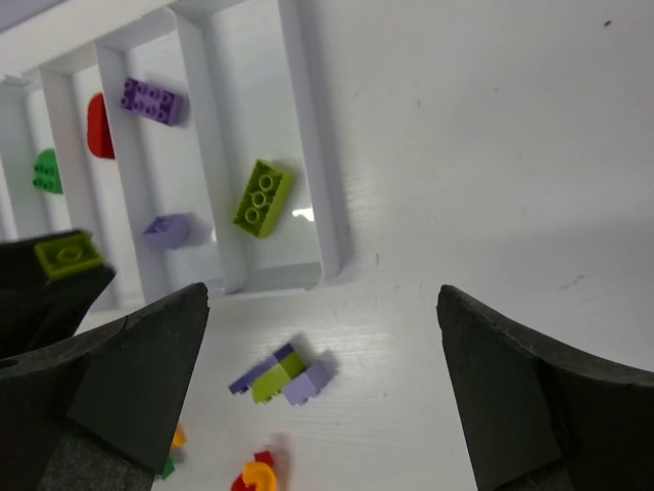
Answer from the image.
If your eyes travel down the frame, which of the purple brick seen at (151, 100) or the lavender brick seen at (166, 231) is the final one they meet?
The lavender brick.

If the screen darkens row by row starting at the top, which of the purple brick seen at (151, 100) or the lavender brick seen at (166, 231) goes dark first?
The purple brick.

